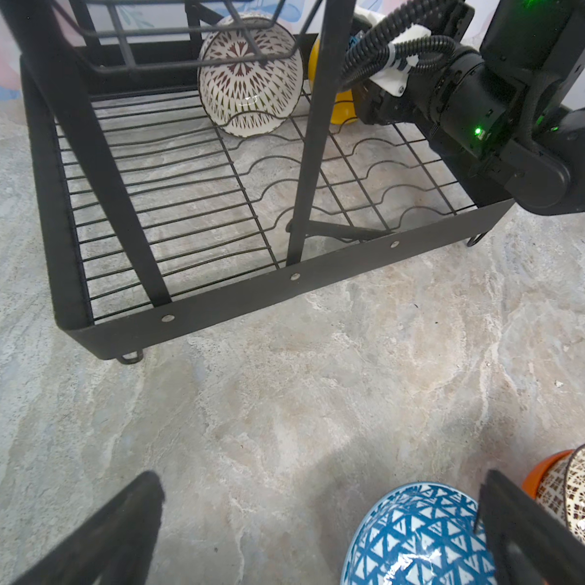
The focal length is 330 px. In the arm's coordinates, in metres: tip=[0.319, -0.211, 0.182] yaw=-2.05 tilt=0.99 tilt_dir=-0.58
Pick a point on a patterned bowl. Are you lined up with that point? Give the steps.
Patterned bowl: pixel (418, 543)
Going straight down, the gripper lands at: (281, 496)
Gap right in the image ~ 0.098 m
Gap up in the image ~ -0.029 m
Image right, in the arm's axes = (cos(yaw), sin(yaw)) = (cos(-2.05), sin(-2.05)) = (-0.461, -0.887)
Image up, in the arm's axes = (-sin(yaw), cos(yaw)) = (0.887, -0.461)
Move = gap right * image right + gap up * image up = 0.098 * (-0.461, -0.887) + (-0.029) * (0.887, -0.461) = (-0.071, -0.074) m
Goal = tip + move = (0.319, -0.211) + (-0.071, -0.074) = (0.248, -0.285) m
Distance to move = sqrt((-0.071)**2 + (-0.074)**2) = 0.103 m
Lined up (within 0.02 m)? 0.103 >= 0.02, so no
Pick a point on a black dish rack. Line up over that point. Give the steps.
Black dish rack: pixel (197, 224)
Going straight down, the gripper lands at: (281, 496)
Gap right in the image ~ -0.096 m
Gap up in the image ~ 0.221 m
Image right, in the arm's axes = (cos(yaw), sin(yaw)) = (cos(-2.05), sin(-2.05)) = (-0.461, -0.887)
Image up, in the arm's axes = (-sin(yaw), cos(yaw)) = (0.887, -0.461)
Move = gap right * image right + gap up * image up = -0.096 * (-0.461, -0.887) + 0.221 * (0.887, -0.461) = (0.240, -0.017) m
Goal = tip + move = (0.319, -0.211) + (0.240, -0.017) = (0.559, -0.228) m
Distance to move = sqrt(0.240**2 + (-0.017)**2) = 0.241 m
Lined up before moving (within 0.02 m)? 0.241 >= 0.02, so no
